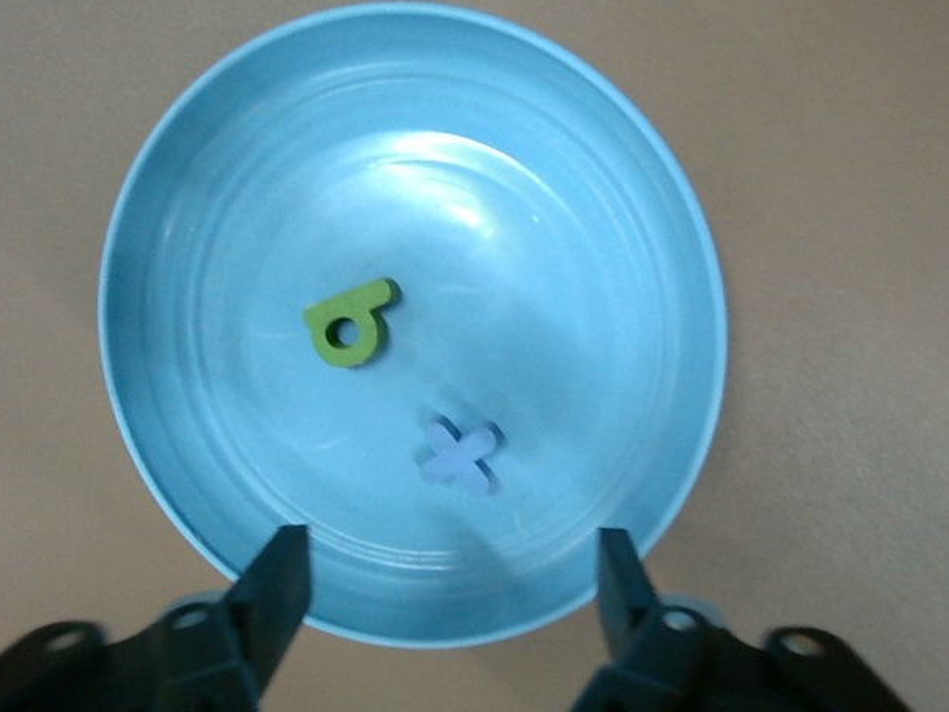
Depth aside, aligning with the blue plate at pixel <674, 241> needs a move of 6.3 cm to the right and 9.0 cm up.
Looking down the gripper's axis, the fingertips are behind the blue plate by 1.9 cm.
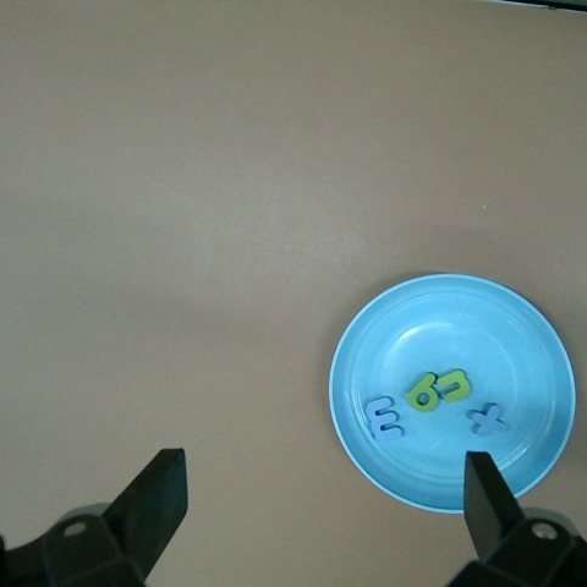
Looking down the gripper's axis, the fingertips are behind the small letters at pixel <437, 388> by 24.6 cm.
